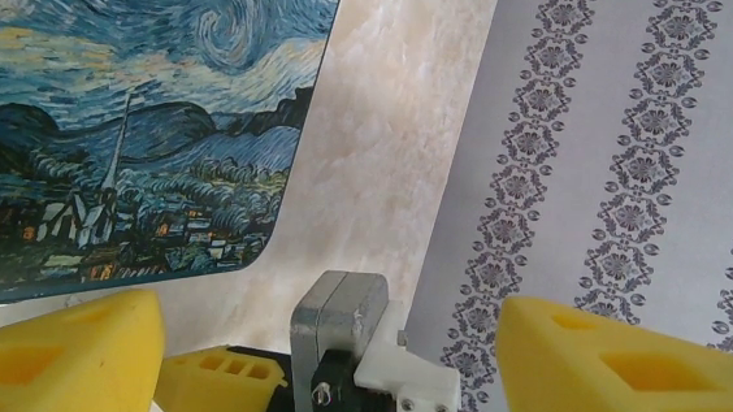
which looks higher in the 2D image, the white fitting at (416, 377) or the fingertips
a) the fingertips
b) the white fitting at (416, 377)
a)
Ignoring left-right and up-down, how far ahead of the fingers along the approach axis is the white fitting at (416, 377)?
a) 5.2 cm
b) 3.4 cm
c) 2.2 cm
b)
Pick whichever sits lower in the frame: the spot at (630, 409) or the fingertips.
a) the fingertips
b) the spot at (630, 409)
b)
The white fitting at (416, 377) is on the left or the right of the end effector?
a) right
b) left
a)
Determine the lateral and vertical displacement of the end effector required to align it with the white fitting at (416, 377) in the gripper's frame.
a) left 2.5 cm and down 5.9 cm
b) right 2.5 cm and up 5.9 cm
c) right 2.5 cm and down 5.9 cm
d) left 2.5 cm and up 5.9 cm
c)
